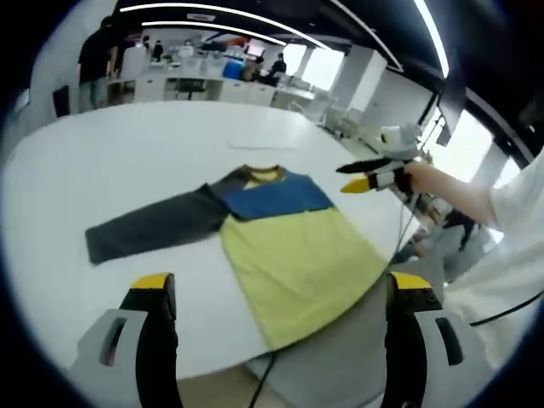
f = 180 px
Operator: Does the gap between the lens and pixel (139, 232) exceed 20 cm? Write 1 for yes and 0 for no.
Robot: 1
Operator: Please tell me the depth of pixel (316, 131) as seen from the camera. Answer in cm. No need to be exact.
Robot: Approximately 112 cm.
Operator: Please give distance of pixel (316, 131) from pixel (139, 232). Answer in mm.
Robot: About 1117 mm.
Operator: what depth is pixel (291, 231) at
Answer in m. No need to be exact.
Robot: The camera is 0.41 m from pixel (291, 231).
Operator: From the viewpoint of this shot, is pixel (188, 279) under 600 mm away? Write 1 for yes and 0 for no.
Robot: 1
